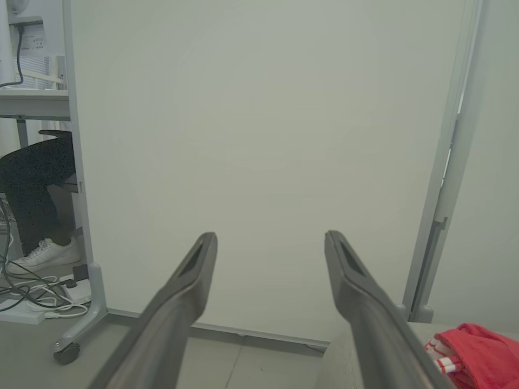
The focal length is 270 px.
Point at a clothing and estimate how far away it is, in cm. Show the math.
Position in the image: (35, 166)
Edges: (31, 144), (58, 228)
Span in the image = √((58 − 31)² + (228 − 144)²) = 88 px
True span ≈ 40.1 cm
Depth = focal length × true span / span in the image = 270 × 40.1 / 88 = 123.0 cm
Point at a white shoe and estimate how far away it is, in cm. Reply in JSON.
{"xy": [52, 254], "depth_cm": 124.6}
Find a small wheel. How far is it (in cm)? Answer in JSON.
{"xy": [66, 355], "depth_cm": 71.8}
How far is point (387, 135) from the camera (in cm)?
62.3
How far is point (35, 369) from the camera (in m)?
0.694
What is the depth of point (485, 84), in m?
0.561
